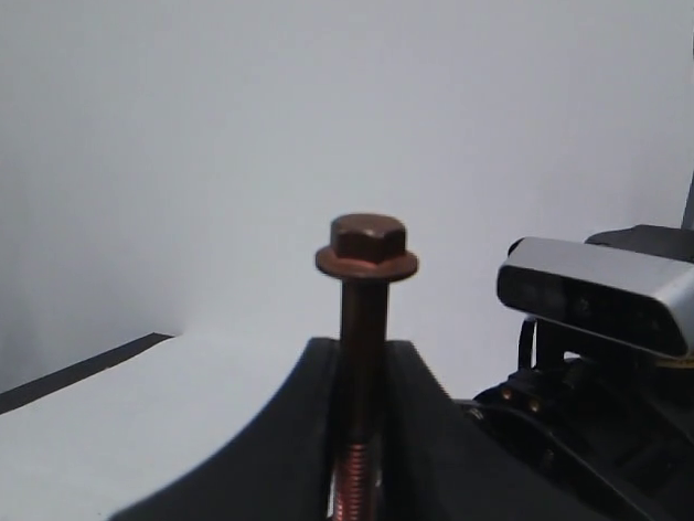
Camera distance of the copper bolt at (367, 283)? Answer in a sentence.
It's 9.7 cm away.
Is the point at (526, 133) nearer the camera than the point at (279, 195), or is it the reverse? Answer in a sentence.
The point at (526, 133) is in front.
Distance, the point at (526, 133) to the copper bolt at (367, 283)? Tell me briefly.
approx 61.4 cm
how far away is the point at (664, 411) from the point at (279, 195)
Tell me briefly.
approx 62.5 cm
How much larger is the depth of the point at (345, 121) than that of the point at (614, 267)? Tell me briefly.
Something like 52.4 cm.
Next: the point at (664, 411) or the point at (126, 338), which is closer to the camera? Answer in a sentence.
The point at (664, 411) is nearer the lens.
